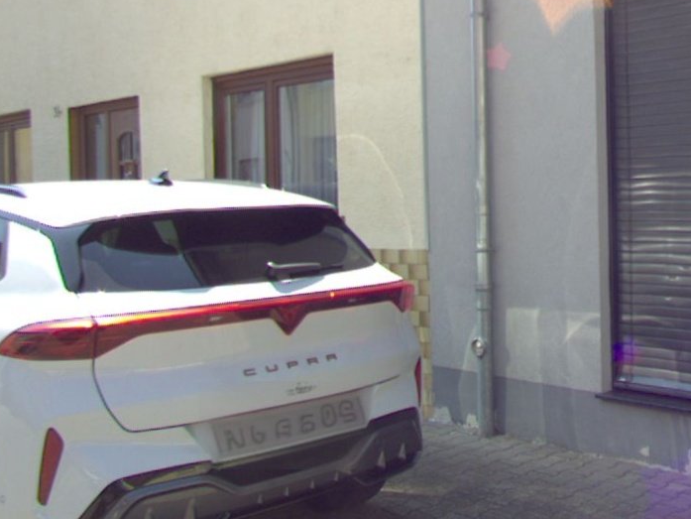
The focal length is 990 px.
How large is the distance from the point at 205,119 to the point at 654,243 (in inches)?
190

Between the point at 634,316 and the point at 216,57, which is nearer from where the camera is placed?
the point at 634,316

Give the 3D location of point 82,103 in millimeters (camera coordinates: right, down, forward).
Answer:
(-2648, -1583, 10978)

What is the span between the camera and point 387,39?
22.1 feet

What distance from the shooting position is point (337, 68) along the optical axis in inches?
284

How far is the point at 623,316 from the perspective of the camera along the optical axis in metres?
5.33

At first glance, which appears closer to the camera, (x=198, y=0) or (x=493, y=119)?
(x=493, y=119)

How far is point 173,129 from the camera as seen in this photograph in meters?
9.30

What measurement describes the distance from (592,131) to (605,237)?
0.58 metres

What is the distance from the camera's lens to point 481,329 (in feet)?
19.4

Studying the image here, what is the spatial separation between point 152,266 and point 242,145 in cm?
581

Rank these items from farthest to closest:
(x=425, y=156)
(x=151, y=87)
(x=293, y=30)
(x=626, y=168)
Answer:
(x=151, y=87), (x=293, y=30), (x=425, y=156), (x=626, y=168)

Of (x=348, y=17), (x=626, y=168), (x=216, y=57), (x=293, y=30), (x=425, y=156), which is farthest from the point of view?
(x=216, y=57)

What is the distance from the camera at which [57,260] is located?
12.4ft

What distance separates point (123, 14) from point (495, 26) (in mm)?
5262

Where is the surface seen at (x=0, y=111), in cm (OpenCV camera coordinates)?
(-408, -177, 1306)

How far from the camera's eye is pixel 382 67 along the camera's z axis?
22.3 ft

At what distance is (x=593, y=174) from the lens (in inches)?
210

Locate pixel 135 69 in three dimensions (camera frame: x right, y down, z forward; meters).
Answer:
(-1.94, -1.76, 9.92)

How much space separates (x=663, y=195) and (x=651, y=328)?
2.28 feet

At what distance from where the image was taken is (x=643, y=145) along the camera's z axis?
5.17 metres

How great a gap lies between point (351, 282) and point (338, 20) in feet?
11.9

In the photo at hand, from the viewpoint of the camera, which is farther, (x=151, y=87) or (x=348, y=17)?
(x=151, y=87)
